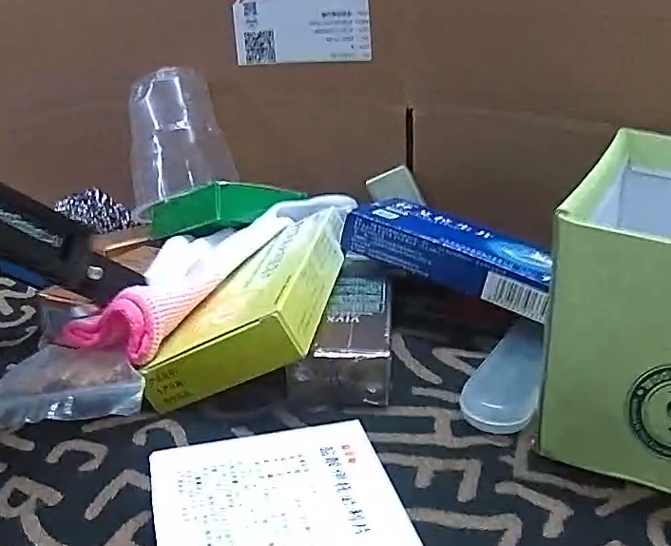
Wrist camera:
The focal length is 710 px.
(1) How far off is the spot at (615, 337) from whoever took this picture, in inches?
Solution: About 8.1 inches from the camera.
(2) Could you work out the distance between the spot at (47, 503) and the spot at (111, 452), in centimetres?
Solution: Around 3.3 centimetres, point to point.
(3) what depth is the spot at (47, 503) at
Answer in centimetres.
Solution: It's 21.0 centimetres away.
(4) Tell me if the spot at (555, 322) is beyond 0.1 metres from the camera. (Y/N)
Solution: Y
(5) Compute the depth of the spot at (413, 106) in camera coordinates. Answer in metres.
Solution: Its depth is about 0.375 metres.
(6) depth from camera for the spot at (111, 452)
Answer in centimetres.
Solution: Estimated at 23.7 centimetres.
